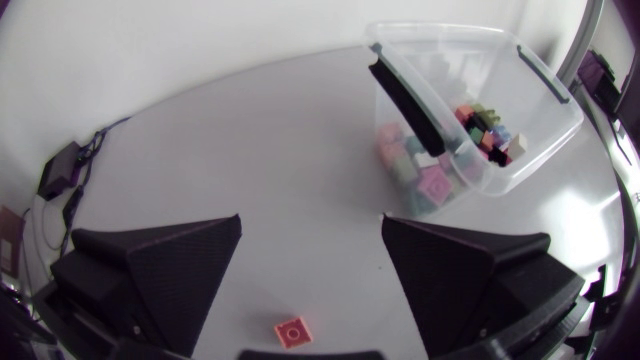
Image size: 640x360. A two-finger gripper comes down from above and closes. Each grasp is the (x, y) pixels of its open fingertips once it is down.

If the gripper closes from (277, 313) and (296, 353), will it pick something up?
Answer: Yes

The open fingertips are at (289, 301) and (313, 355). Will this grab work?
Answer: Yes

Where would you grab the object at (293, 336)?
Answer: [[273, 338], [317, 322]]

